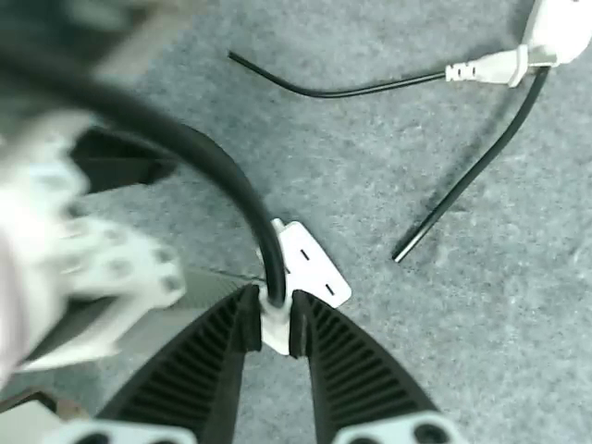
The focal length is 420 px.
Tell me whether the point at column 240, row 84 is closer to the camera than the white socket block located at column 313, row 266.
No
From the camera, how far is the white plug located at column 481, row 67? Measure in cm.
21.9 centimeters
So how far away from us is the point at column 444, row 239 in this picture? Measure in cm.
22.2 centimeters
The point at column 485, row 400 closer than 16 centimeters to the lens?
No
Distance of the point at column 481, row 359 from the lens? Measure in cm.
21.3 centimeters
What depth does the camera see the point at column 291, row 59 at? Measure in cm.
24.3 centimeters
